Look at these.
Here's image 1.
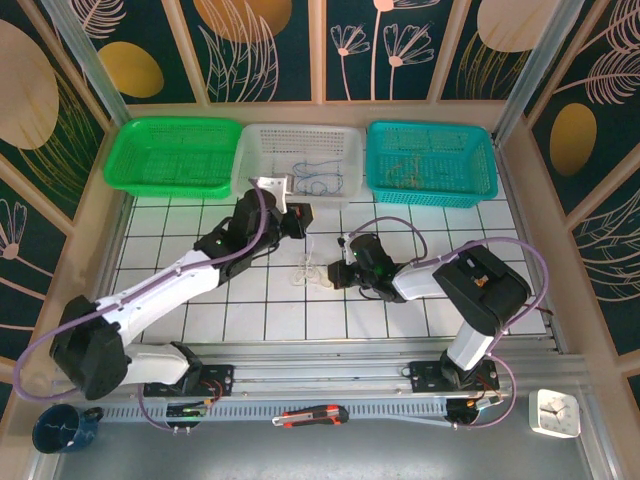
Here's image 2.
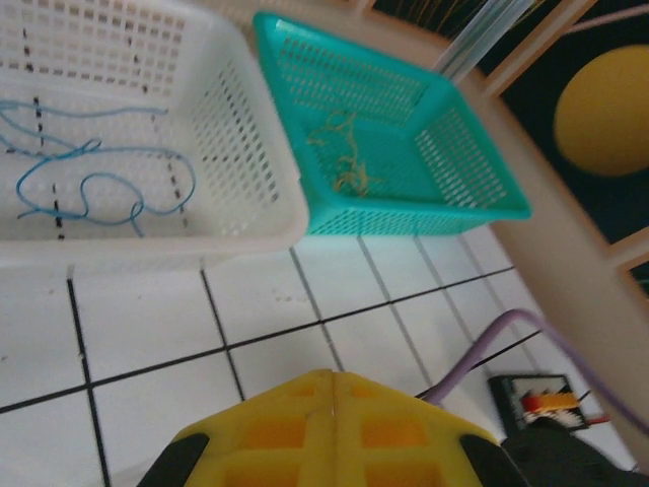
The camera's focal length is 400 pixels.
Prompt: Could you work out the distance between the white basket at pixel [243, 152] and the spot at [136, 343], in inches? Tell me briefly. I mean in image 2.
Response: Somewhere around 7.0 inches.

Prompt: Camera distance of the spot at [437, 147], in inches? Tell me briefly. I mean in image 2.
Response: Somewhere near 24.5 inches.

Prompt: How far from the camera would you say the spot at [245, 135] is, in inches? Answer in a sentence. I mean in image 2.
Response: It's 13.8 inches away.

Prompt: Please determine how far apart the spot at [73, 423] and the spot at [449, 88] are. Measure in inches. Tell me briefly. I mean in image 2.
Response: About 24.0 inches apart.

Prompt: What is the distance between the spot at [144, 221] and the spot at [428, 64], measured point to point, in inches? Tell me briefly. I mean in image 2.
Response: Roughly 24.0 inches.

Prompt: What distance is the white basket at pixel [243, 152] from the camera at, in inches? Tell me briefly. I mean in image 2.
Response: Around 13.8 inches.

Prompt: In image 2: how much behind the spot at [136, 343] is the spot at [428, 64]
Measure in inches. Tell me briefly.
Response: Looks like 17.3 inches.

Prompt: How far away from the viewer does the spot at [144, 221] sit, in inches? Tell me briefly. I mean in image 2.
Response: Maybe 13.4 inches.

